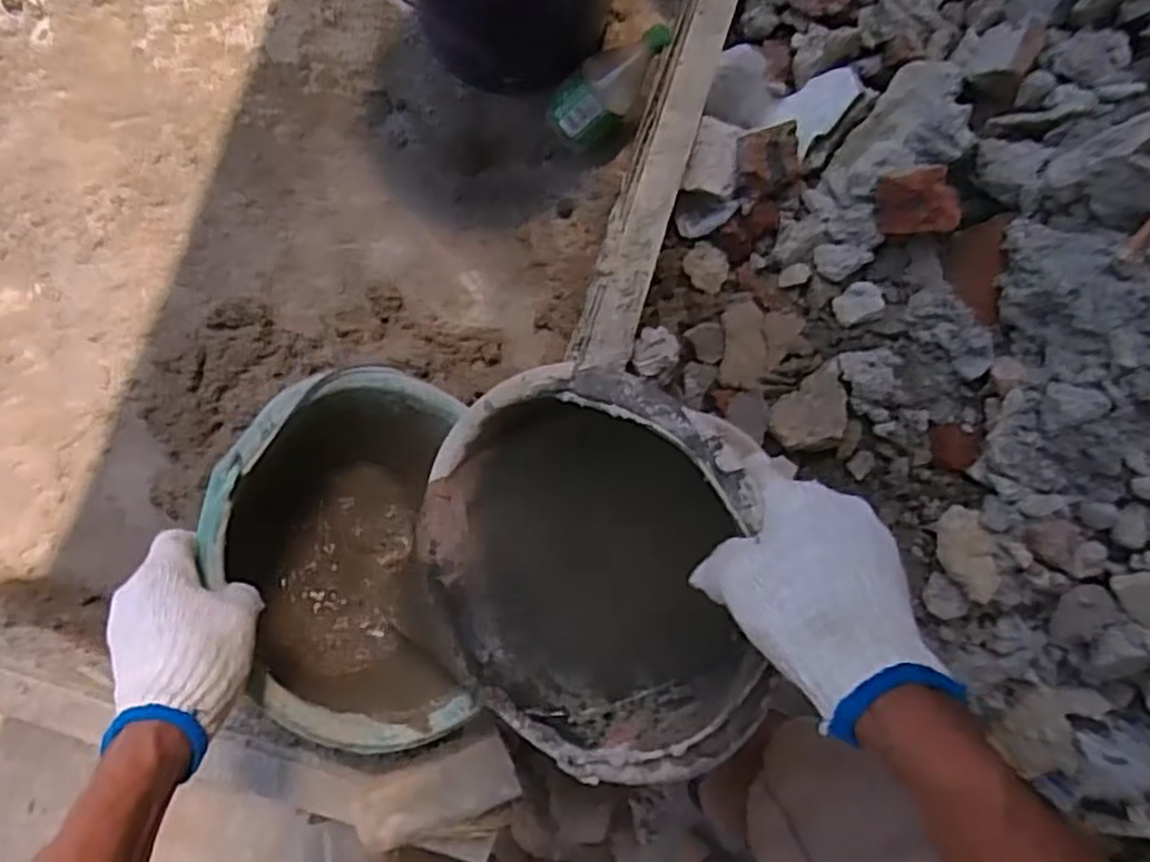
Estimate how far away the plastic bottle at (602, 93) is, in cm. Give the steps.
Opposite edges: (560, 135), (671, 30)
Physical span ≈ 19.3 cm
Span in the image = √((671 - 560)² + (135 - 30)²) = 153 px
Focal length ≈ 790 px
Distance = focal length × physical span / span in the image = 790 × 19.3 / 153 = 99.7 cm
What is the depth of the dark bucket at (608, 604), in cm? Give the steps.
Opposite edges: (594, 367), (594, 783)
Physical span ≈ 28.5 cm
Span in the image = 783 - 367 = 416 px
Distance = focal length × physical span / span in the image = 790 × 28.5 / 416 = 54.1 cm
